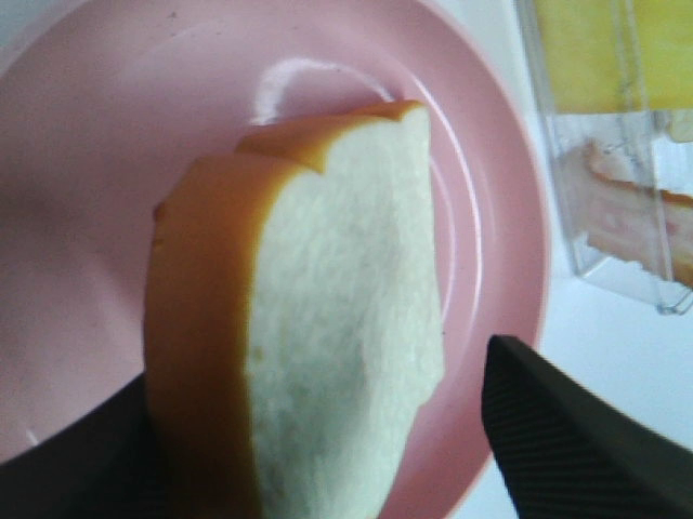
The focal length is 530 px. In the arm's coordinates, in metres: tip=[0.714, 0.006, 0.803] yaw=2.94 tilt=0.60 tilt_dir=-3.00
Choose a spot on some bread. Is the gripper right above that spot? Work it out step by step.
Bread: at (271, 361)
Where the gripper would land: (231, 301)
Error right in the picture ≈ -0.029 m, after correcting for the viewing angle (in raw pixels, the point is right of the landing spot)
Error up in the picture ≈ 0.018 m, after correcting for the viewing angle (in raw pixels, the point is below the landing spot)
Picture right, in the arm's axes = (cos(yaw), sin(yaw)) = (cos(2.94), sin(2.94)) = (-0.980, 0.200)
Picture up, in the arm's axes = (-sin(yaw), cos(yaw)) = (-0.200, -0.980)
Move = error right × picture right + error up × picture up = -0.029 × (-0.980, 0.200) + 0.018 × (-0.200, -0.980) = (0.025, -0.023) m
New position = tip + move = (0.714, 0.006) + (0.025, -0.023) = (0.739, -0.017) m
Length of the move = √(0.025² + (-0.023)²) = 0.034 m
Lined up (within 0.02 m)? 0.034 ≥ 0.02, so no
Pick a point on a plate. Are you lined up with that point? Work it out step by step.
Plate: at (121, 91)
Where the gripper would land: (231, 301)
Error right in the picture ≈ -0.030 m
Error up in the picture ≈ 0.064 m
Picture right, in the arm's axes = (cos(yaw), sin(yaw)) = (cos(2.94), sin(2.94)) = (-0.980, 0.200)
Picture up, in the arm's axes = (-sin(yaw), cos(yaw)) = (-0.200, -0.980)
Move = error right × picture right + error up × picture up = -0.030 × (-0.980, 0.200) + 0.064 × (-0.200, -0.980) = (0.017, -0.069) m
New position = tip + move = (0.714, 0.006) + (0.017, -0.069) = (0.731, -0.063) m
Length of the move = √(0.017² + (-0.069)²) = 0.071 m
Lined up (within 0.02 m)? 0.071 ≥ 0.02, so no
